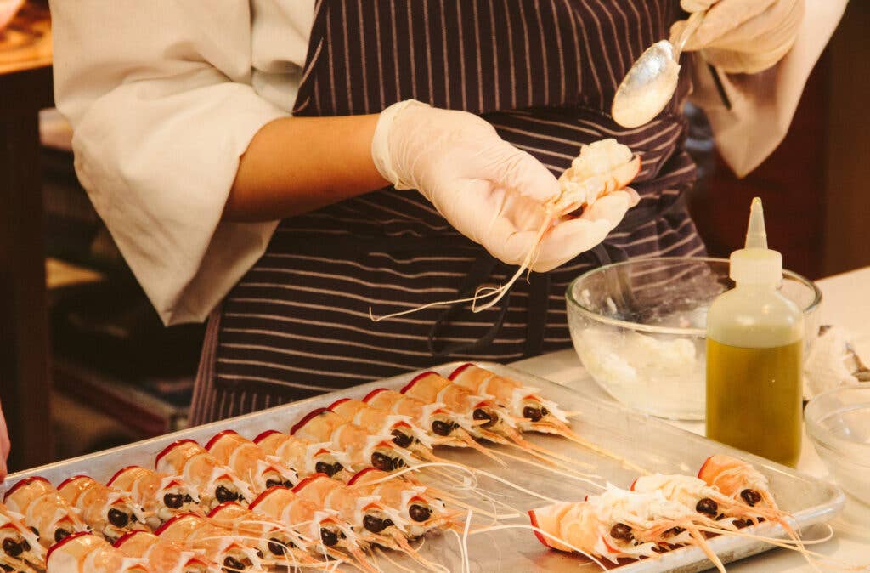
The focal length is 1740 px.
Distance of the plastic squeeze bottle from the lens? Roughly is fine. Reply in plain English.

1.2 m from the camera.

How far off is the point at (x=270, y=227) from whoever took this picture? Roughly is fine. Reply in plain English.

That's 1.5 m.

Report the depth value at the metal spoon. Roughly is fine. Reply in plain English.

Its depth is about 1.3 m.

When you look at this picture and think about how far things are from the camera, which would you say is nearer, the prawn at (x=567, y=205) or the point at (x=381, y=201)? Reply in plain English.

The closer one is the prawn at (x=567, y=205).

